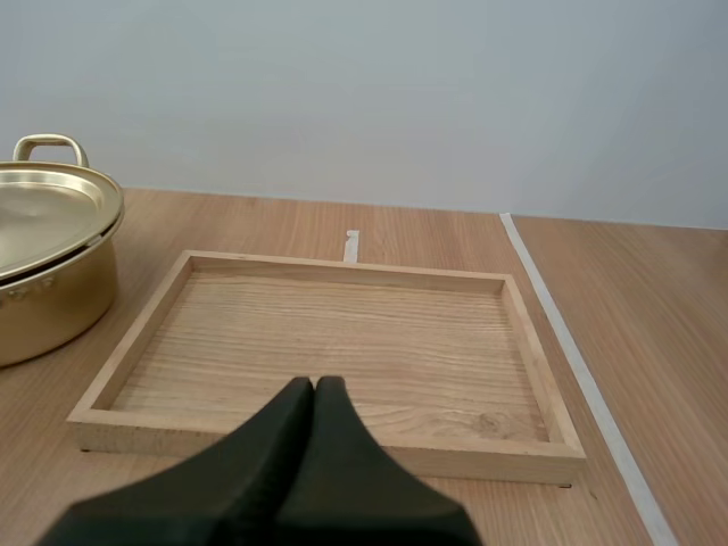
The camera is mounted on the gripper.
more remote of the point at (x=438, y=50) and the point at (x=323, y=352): the point at (x=438, y=50)
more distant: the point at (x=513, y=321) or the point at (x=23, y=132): the point at (x=23, y=132)
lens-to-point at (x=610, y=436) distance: 26 cm
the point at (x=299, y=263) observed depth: 34 cm
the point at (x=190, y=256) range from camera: 34 cm
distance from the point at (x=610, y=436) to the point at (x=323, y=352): 18 cm
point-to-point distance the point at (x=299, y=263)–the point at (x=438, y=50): 23 cm
